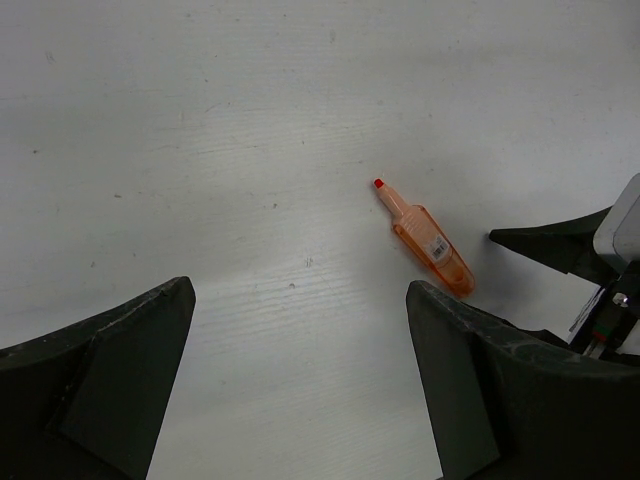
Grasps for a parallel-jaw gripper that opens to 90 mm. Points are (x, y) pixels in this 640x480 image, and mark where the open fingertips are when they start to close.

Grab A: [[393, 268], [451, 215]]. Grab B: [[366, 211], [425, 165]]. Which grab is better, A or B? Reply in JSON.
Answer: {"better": "A", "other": "off_balance"}

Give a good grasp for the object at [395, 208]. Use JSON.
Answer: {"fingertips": [[400, 263], [444, 218]]}

